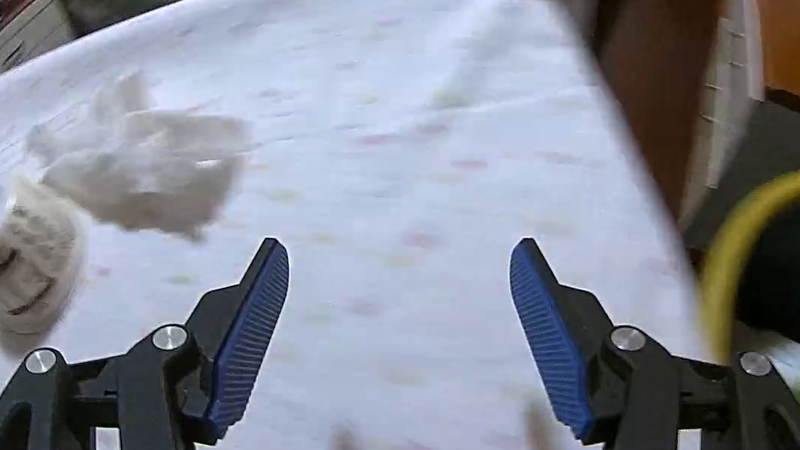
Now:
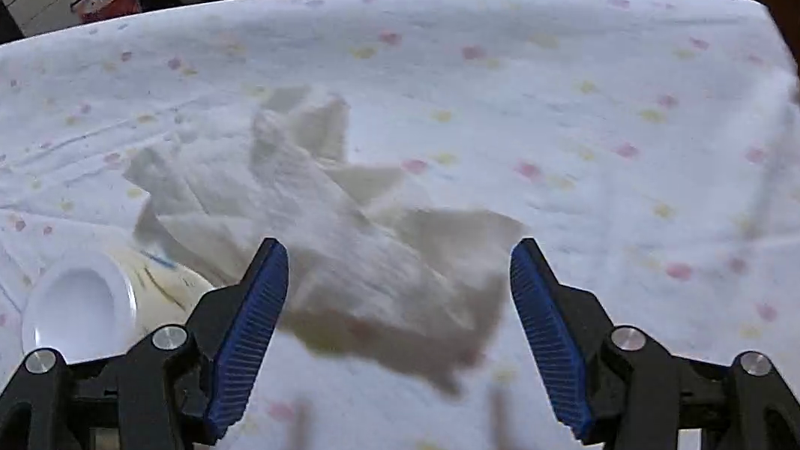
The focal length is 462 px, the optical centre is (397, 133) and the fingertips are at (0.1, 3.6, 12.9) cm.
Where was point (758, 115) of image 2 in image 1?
[473, 13]
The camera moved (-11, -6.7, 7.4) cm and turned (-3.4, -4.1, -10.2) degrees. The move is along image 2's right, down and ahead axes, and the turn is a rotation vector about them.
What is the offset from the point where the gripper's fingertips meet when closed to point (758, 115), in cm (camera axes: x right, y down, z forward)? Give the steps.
In image 1: (473, 13)
Lens distortion: too large to triangulate
Depth ≈ 18.6 cm
Right of the camera ≈ 18.8 cm
Down from the camera ≈ -1.0 cm
Offset = (right, down, depth) − fingertips = (18.8, -1.0, 18.6) − (0.1, 3.6, 12.9) = (18.7, -4.6, 5.7) cm
Between the fingers? no
